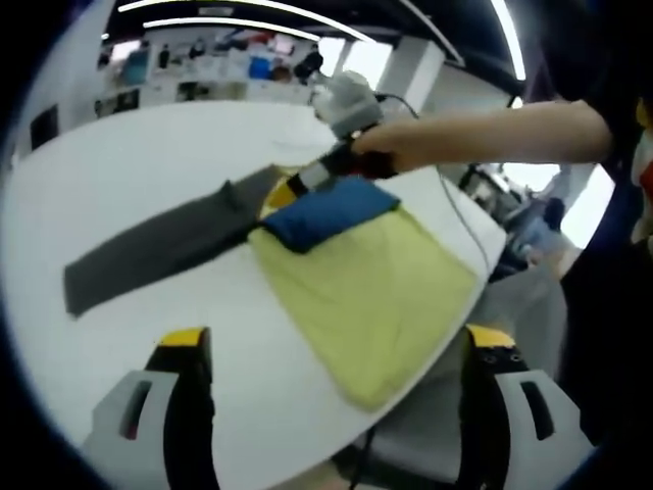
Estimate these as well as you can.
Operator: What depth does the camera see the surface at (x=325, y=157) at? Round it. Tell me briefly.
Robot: Depth: 9 inches.
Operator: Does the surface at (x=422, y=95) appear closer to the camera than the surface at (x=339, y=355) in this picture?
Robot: No
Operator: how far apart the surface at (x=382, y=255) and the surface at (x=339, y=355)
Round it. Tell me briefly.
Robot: That's roughly 7 inches.
